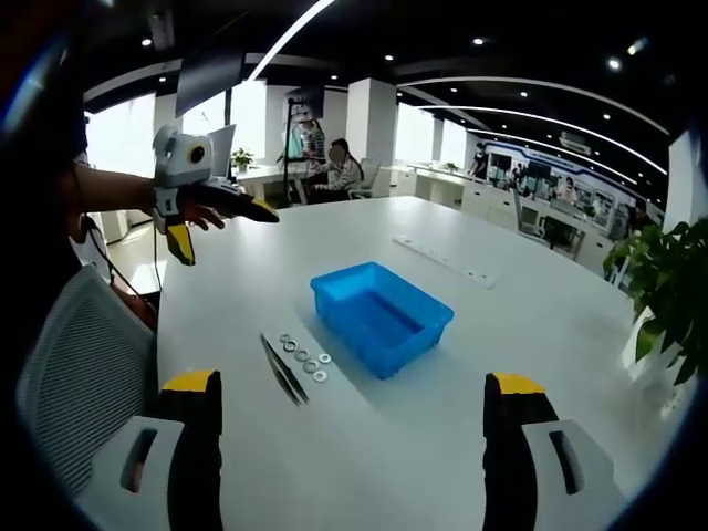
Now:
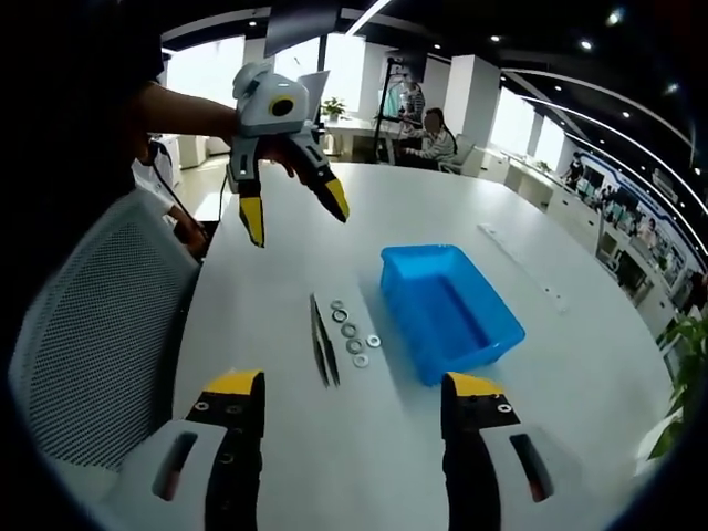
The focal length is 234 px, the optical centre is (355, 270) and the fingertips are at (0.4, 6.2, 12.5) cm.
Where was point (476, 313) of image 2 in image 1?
[406, 310]
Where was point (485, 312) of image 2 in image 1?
[413, 307]
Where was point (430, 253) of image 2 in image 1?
[354, 274]
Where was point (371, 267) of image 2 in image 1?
[304, 299]
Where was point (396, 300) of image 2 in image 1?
[334, 320]
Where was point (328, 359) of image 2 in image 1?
[292, 382]
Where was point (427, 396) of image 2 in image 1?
[386, 389]
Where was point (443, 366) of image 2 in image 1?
[389, 359]
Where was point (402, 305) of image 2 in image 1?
[340, 323]
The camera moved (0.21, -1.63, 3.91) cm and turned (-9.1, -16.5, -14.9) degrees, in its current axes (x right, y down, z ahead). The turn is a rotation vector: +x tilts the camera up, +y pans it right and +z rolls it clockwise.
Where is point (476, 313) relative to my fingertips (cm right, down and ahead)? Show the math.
In image 1: (406, 310)
Lens distortion: too large to triangulate
Depth by eye ~ 27.2 cm
Right of the camera ~ 15.7 cm
Down from the camera ~ 5.6 cm
Offset = (right, down, depth) - fingertips = (15.7, 5.6, 27.2) - (0.4, 6.2, 12.5) = (15.3, -0.6, 14.7) cm
Between the fingers? no
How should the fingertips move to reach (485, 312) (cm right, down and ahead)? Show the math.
In image 1: (413, 307)
Lens distortion: too large to triangulate
Depth by eye ~ 25.8 cm
Right of the camera ~ 16.2 cm
Down from the camera ~ 5.3 cm
Offset = (right, down, depth) - fingertips = (16.2, 5.3, 25.8) - (0.4, 6.2, 12.5) = (15.8, -0.9, 13.3) cm
Between the fingers? no
